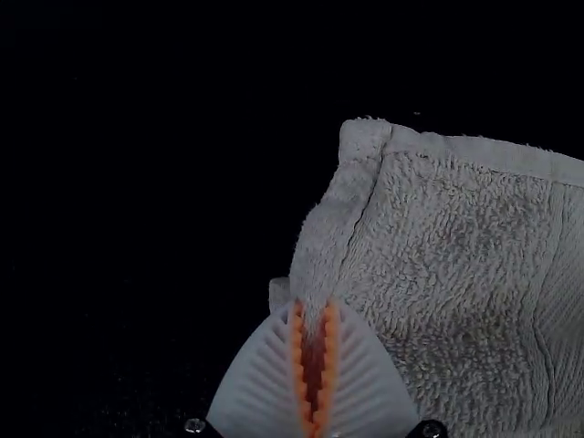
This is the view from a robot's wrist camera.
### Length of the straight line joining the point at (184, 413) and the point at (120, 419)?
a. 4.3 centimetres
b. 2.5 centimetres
b.

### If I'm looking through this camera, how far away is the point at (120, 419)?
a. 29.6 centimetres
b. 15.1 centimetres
b.

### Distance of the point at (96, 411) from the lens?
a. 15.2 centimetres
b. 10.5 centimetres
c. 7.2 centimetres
a.

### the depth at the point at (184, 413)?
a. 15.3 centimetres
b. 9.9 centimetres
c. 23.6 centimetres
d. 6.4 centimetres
a.

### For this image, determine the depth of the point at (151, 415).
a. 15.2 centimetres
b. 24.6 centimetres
a.

